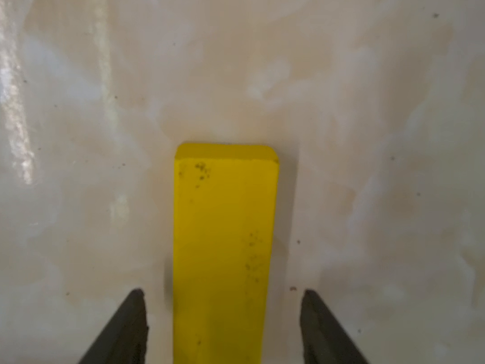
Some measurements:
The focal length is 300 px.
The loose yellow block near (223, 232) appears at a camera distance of 90 mm.
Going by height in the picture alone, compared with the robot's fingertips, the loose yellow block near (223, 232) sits higher.
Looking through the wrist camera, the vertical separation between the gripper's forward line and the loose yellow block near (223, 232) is 25 mm up.
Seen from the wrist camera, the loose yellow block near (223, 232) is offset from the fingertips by 3 mm to the left.
